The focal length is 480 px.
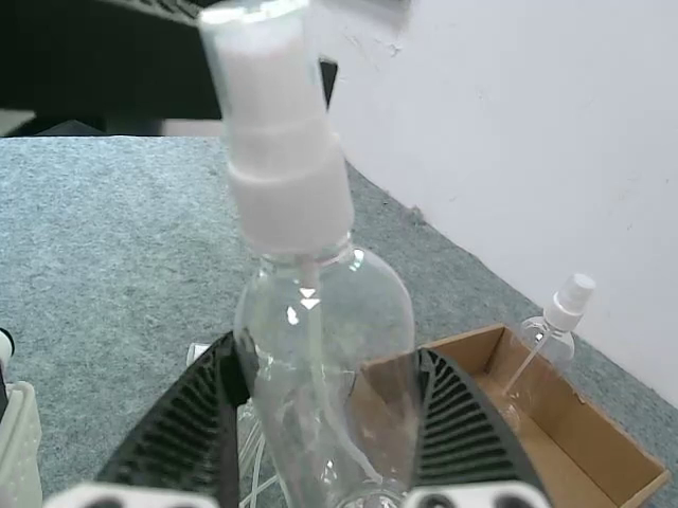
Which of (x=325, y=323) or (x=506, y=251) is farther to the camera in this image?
(x=506, y=251)

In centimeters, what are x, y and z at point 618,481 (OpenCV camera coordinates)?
(19.0, 16.0, 33.8)

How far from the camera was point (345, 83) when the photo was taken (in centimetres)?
73.5

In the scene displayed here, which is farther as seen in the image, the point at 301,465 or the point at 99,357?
the point at 99,357

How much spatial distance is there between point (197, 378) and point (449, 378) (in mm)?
57

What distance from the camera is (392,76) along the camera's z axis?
656mm

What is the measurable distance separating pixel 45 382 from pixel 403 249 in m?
0.387

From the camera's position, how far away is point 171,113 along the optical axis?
0.122 metres

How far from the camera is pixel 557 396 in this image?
372 mm

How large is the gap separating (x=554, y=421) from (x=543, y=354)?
0.066 meters

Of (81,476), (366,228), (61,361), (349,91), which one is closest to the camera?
(81,476)

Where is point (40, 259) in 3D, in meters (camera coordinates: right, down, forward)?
(-0.262, 0.004, 0.407)

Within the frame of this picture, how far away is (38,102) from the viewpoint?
109 millimetres

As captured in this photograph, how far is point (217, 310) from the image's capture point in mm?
410

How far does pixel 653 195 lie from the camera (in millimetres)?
450

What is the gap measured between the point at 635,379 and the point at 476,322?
16.8cm

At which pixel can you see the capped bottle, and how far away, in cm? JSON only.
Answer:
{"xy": [551, 328], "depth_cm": 33.5}

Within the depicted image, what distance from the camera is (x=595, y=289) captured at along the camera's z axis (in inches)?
19.91

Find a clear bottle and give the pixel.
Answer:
(324,349)
